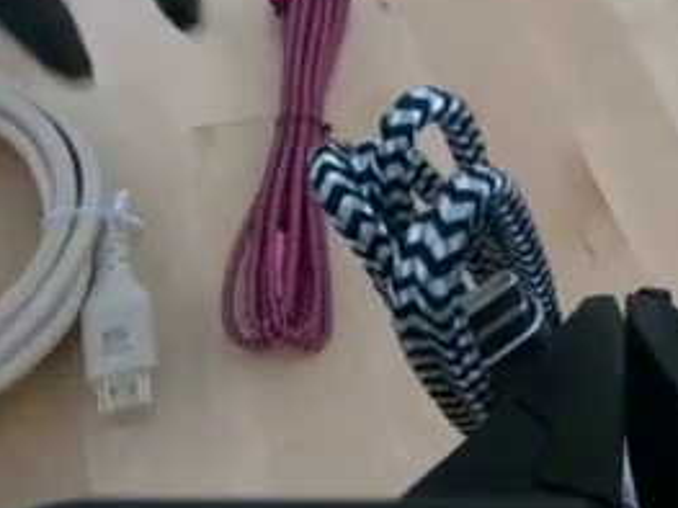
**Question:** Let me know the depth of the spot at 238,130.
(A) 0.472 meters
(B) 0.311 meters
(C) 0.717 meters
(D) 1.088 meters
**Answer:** (B) 0.311 meters

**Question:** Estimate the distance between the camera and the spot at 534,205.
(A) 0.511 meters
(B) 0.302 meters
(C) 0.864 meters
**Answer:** (B) 0.302 meters

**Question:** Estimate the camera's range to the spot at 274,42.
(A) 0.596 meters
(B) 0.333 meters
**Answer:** (B) 0.333 meters

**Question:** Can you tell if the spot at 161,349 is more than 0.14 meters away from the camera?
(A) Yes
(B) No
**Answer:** (A) Yes

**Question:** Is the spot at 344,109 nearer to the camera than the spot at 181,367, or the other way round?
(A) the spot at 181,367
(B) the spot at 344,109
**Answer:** (A) the spot at 181,367

